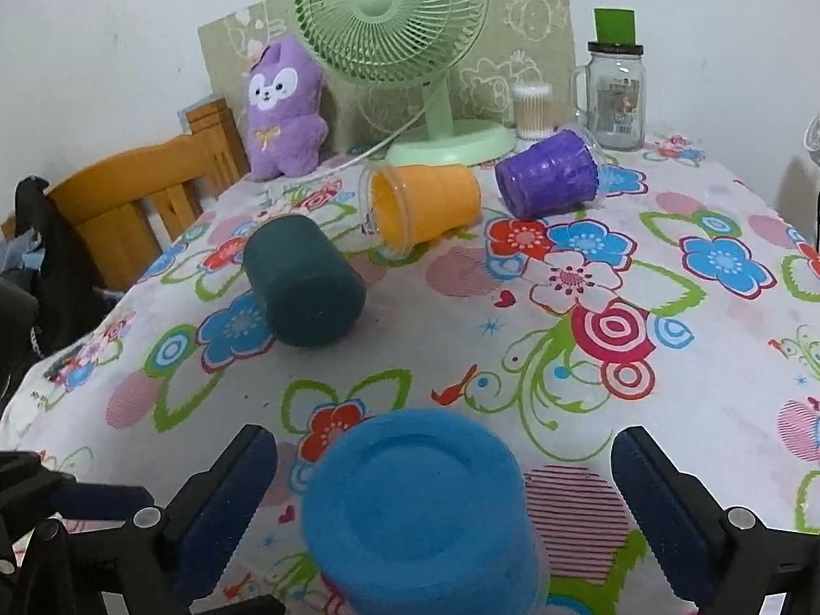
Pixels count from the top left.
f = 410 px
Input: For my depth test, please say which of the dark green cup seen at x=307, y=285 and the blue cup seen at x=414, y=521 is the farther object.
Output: The dark green cup
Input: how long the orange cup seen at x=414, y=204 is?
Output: About 9.5 cm
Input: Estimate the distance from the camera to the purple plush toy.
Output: About 51.8 cm
